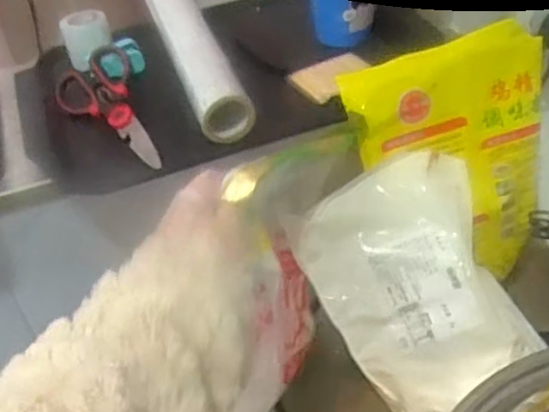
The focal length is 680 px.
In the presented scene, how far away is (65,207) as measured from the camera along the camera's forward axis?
664 mm

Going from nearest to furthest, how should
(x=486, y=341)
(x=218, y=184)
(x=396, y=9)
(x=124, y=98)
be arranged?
(x=218, y=184), (x=486, y=341), (x=124, y=98), (x=396, y=9)

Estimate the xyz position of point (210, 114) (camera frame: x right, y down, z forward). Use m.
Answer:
(-0.057, -0.081, 0.608)

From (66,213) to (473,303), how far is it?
393mm

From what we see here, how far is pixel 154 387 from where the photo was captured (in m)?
0.357

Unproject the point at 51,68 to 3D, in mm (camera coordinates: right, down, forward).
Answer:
(-247, -153, 757)

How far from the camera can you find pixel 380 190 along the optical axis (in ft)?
2.051

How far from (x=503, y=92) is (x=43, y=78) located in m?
0.480

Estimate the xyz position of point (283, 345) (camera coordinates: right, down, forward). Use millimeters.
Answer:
(8, 124, 605)

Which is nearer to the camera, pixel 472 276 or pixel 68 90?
pixel 472 276

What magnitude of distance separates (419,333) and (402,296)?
0.036m

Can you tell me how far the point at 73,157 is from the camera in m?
0.661

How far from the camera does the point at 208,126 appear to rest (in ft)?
2.010

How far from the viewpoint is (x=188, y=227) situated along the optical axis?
1.486 feet

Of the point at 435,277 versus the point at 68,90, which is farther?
the point at 68,90

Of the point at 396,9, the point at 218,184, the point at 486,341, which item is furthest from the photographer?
the point at 396,9

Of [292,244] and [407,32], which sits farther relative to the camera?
[407,32]

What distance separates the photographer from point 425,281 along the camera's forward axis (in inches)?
24.04

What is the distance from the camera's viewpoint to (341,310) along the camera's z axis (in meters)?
0.621

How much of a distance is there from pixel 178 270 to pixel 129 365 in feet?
0.263

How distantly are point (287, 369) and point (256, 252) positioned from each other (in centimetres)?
17.2

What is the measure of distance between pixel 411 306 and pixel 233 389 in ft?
0.827

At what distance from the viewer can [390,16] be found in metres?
0.747
